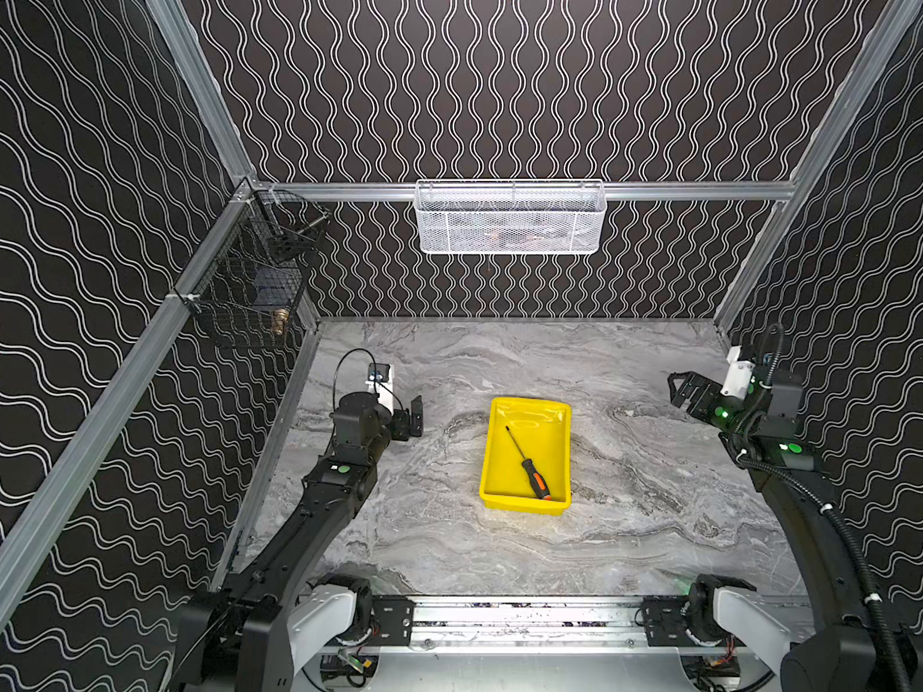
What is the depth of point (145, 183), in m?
0.670
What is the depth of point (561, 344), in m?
1.180
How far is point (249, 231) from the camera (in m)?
0.983
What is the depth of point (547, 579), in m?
0.808
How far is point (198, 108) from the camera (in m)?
0.807
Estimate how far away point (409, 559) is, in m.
0.834
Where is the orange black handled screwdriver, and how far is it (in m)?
(539, 482), 0.894 m
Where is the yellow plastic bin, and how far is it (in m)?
(542, 430), 1.007 m
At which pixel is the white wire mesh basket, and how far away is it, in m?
(508, 217), 0.617 m
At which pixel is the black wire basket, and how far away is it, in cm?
(252, 292), 93.8 cm
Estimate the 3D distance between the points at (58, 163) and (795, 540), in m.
0.993
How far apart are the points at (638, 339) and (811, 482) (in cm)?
70.9
